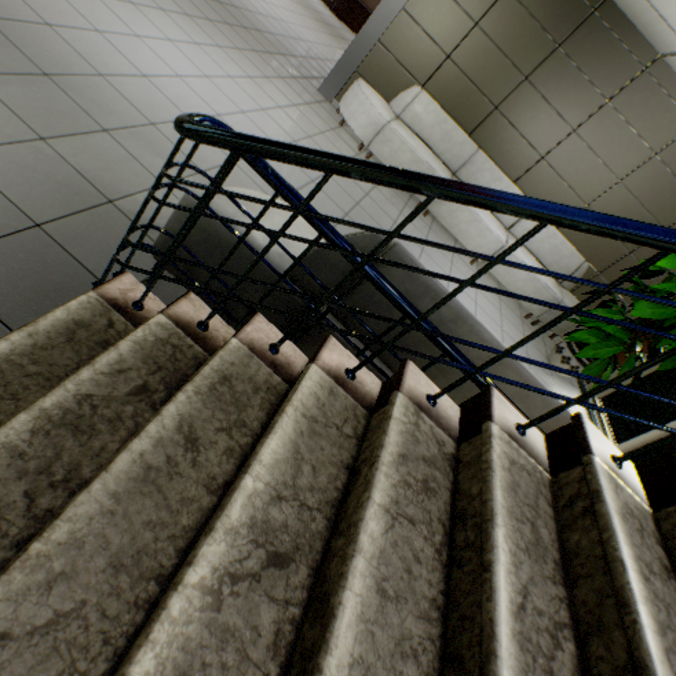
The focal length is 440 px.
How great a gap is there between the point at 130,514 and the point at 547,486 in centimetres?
135

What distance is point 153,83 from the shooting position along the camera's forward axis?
11.7ft

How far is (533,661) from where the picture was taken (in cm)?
104

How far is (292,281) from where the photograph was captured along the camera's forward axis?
2.09 metres

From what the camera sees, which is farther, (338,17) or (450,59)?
(338,17)

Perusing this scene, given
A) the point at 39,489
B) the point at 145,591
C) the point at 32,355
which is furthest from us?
the point at 32,355

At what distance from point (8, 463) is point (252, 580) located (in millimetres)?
728

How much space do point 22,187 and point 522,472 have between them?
2.57m

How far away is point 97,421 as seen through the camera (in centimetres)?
138

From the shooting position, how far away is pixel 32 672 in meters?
0.86

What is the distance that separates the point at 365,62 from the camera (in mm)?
6533

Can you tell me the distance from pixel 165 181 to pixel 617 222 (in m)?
2.67

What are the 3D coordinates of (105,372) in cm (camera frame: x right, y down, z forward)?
(-80, 12, 149)

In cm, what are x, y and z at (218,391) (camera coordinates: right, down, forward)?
(-43, 19, 154)

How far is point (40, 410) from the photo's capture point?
1282 mm

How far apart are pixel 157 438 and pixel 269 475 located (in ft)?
1.15

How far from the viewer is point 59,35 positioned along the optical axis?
3062 millimetres

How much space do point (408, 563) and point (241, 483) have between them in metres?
0.49

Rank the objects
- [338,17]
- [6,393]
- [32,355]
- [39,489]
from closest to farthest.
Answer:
[39,489]
[6,393]
[32,355]
[338,17]

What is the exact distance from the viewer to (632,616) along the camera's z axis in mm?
1114

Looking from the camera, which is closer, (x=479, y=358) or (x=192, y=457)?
(x=192, y=457)

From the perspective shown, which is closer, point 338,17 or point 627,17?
point 627,17

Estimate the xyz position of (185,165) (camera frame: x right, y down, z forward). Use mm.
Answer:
(-646, -726, 1795)
